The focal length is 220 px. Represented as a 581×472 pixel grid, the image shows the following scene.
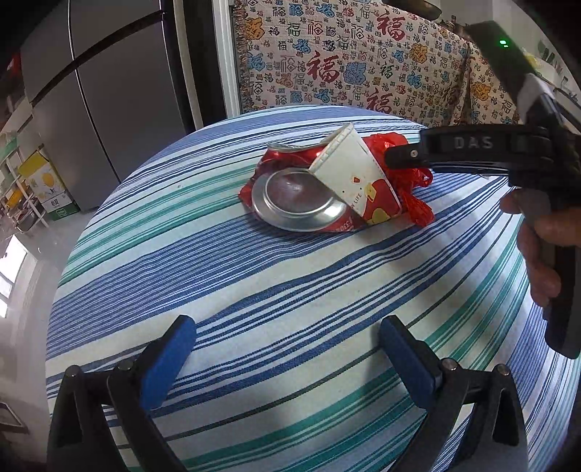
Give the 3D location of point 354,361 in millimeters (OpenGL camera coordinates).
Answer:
(35, -57, -100)

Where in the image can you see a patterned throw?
(345, 62)

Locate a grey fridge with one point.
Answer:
(109, 91)

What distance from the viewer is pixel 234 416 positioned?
0.275 ft

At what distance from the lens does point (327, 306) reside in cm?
12.0

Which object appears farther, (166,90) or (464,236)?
(166,90)

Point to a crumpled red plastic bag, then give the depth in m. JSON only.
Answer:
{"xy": [412, 183], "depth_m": 0.165}

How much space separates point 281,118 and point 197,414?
1.142ft

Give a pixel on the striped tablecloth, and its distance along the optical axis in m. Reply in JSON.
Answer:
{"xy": [276, 287], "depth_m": 0.127}

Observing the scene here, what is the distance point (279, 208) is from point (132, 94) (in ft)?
2.776

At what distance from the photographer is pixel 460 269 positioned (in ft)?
0.439

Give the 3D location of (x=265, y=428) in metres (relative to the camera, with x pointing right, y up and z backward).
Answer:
(-0.010, -0.084, -0.080)

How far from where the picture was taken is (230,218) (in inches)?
6.36

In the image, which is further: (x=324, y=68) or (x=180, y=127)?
(x=180, y=127)

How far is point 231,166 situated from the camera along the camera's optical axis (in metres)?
0.208

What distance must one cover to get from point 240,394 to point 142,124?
3.033ft

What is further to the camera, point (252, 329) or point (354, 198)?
point (354, 198)

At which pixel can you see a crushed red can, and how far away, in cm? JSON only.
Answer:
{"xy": [298, 198], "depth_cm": 14.0}

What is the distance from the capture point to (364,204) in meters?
0.140

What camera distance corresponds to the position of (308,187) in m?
0.140

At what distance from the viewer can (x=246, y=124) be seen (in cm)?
27.8

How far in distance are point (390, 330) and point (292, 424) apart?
66mm
